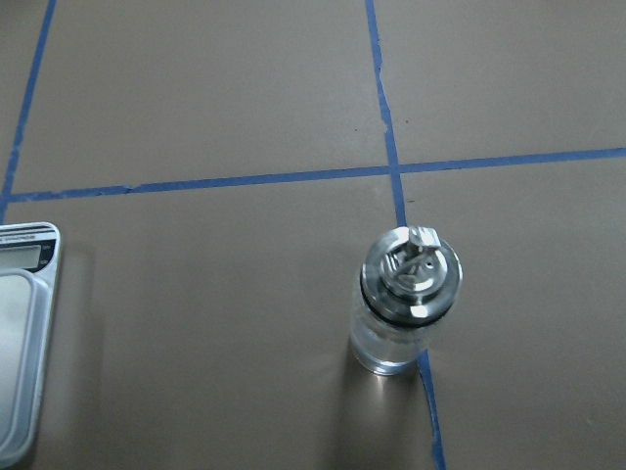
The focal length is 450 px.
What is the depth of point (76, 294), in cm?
40.9
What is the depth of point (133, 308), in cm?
40.2
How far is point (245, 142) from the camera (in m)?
0.473
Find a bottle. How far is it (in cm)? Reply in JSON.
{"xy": [407, 286], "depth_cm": 22.7}
